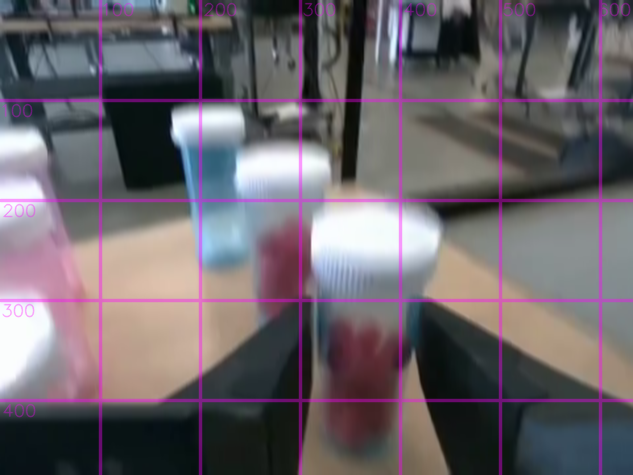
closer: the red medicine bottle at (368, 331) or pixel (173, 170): red medicine bottle at (368, 331)
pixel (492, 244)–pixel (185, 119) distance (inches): 9
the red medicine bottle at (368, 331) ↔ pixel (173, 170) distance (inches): 97
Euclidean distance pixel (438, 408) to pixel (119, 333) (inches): 4
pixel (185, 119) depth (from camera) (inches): 6
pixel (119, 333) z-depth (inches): 6
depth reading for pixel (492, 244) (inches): 12
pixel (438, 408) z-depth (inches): 3
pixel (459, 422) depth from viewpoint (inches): 3
